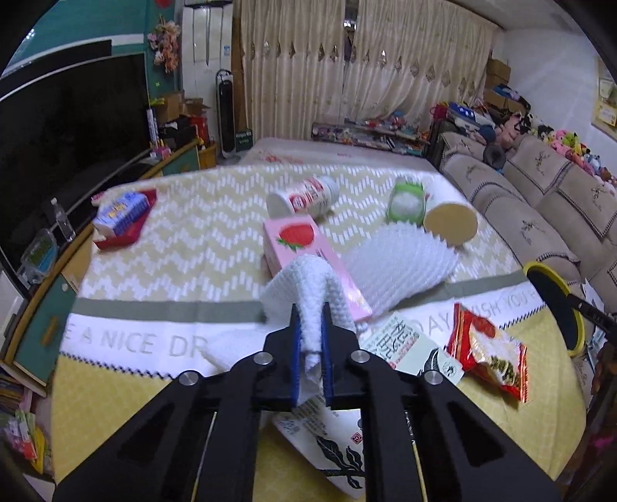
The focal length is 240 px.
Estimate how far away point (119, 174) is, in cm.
115.6
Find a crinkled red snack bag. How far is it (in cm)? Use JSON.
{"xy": [490, 355], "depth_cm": 13.8}
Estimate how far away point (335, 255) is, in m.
0.19
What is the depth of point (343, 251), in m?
0.25
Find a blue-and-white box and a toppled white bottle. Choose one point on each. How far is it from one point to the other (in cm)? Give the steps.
Blue-and-white box: at (120, 214), depth: about 23.3 cm
Toppled white bottle: at (305, 199), depth: about 24.7 cm
Difference in the image plane: about 23.9 cm
Depth difference = 24.7 - 23.3 = 1.4 cm
Total distance = sqrt(difference in the image plane^2 + depth difference^2) = sqrt(23.9^2 + 1.4^2) = 23.9 cm
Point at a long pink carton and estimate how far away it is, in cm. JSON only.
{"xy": [297, 243], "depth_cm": 19.7}
